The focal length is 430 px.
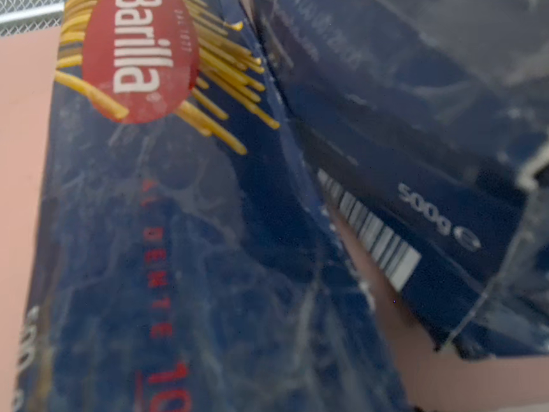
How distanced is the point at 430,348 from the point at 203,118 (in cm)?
7.6

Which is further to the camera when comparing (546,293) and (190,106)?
(190,106)

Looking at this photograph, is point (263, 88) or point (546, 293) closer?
point (546, 293)

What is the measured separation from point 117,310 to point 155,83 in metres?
0.061

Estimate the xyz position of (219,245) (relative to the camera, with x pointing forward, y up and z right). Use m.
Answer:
(0.080, -0.007, -0.011)

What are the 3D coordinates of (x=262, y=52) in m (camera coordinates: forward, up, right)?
(0.129, 0.044, -0.004)

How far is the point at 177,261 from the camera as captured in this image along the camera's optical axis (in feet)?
0.251

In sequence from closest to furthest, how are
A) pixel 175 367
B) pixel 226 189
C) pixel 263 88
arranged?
pixel 175 367 < pixel 226 189 < pixel 263 88

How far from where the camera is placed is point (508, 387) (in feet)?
0.335

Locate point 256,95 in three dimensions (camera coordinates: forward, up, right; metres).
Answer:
(0.112, 0.028, -0.005)

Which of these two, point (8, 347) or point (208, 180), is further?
point (8, 347)

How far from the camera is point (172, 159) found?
93mm

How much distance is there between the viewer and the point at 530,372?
10.3cm

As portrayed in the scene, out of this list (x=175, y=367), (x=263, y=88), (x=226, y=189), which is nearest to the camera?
(x=175, y=367)

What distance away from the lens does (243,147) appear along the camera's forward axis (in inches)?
3.85

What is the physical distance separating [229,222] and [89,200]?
0.097 feet

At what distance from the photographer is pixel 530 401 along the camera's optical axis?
0.330ft

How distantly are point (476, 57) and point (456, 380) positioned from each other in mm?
70

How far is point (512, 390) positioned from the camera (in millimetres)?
102

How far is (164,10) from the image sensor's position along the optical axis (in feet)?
0.445

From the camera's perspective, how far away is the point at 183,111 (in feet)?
0.340

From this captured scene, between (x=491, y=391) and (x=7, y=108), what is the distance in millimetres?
204

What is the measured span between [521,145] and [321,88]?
44mm
